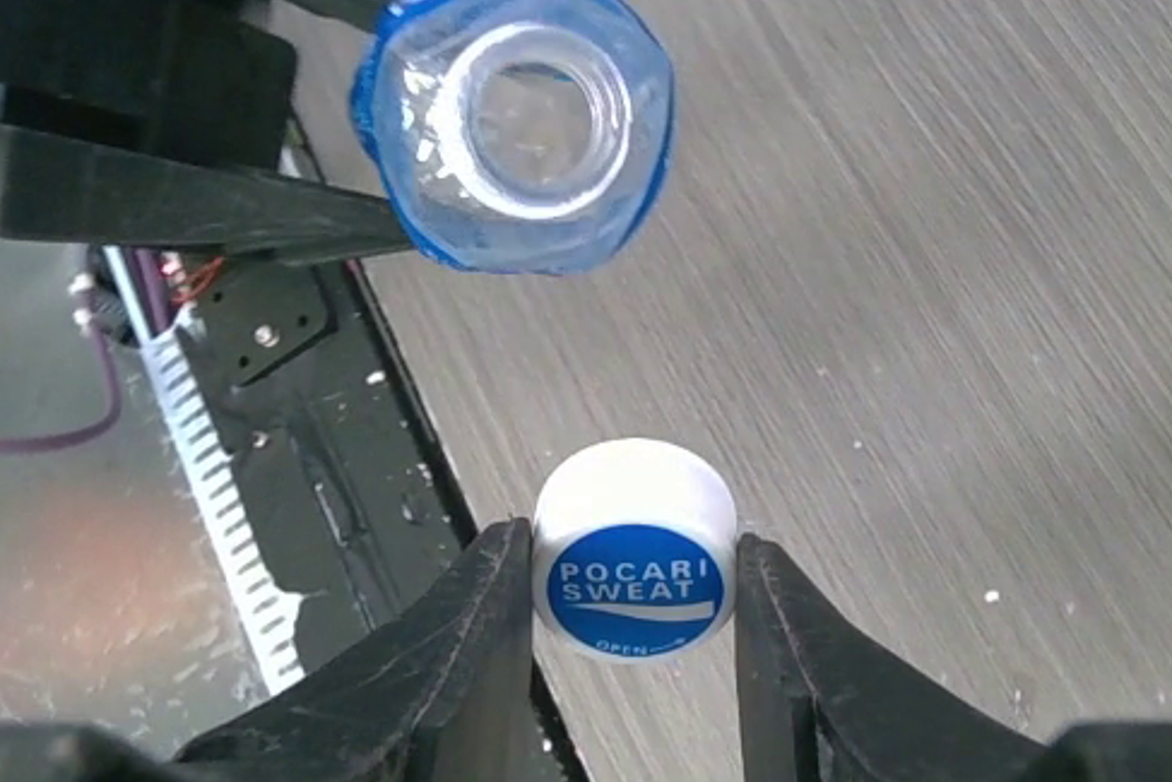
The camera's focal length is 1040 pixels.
Does the small white bottle cap at (631, 501) measure narrower than 12mm?
[A] Yes [B] No
[B]
Imagine sliding the small white bottle cap at (631, 501) to where the blue label at (638, 590) is: how far left/right, up/down and forward/back does it go, by the camera's axes?
1mm to the right, 12mm down, 1mm forward.
